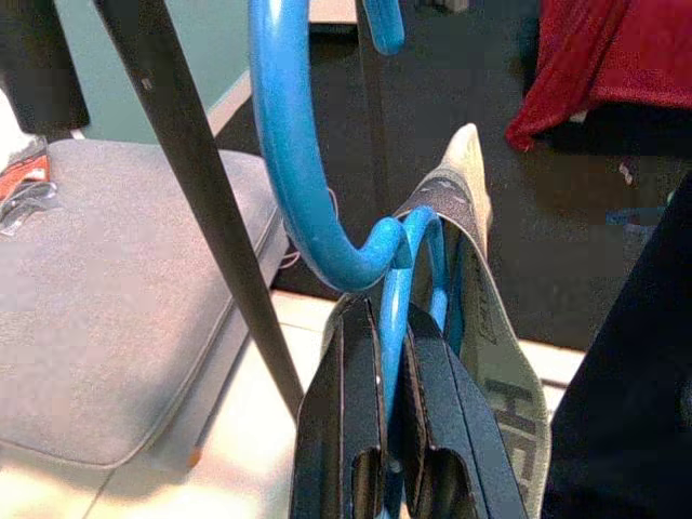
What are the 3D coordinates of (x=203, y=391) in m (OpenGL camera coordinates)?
(-0.207, -0.205, -0.628)

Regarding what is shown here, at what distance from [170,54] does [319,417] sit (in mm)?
120

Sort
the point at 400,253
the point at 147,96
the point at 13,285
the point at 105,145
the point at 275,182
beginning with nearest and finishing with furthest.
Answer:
the point at 275,182 < the point at 400,253 < the point at 147,96 < the point at 13,285 < the point at 105,145

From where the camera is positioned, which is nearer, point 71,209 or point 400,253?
point 400,253

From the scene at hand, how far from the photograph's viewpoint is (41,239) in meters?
0.655

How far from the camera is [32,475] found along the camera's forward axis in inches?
30.79

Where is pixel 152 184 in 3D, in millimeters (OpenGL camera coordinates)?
(-325, 110, -731)

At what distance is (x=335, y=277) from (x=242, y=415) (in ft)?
2.752

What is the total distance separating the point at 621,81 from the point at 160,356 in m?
1.107

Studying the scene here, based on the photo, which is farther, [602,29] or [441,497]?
[602,29]

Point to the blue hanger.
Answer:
(297,162)

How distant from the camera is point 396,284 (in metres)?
0.086

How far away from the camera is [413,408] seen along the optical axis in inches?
2.83

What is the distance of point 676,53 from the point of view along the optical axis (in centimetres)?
92.7

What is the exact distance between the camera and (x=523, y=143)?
1.277 meters

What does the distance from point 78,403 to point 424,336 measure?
0.527 metres

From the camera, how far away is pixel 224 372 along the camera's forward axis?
69.8 centimetres

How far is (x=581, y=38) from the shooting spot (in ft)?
3.334
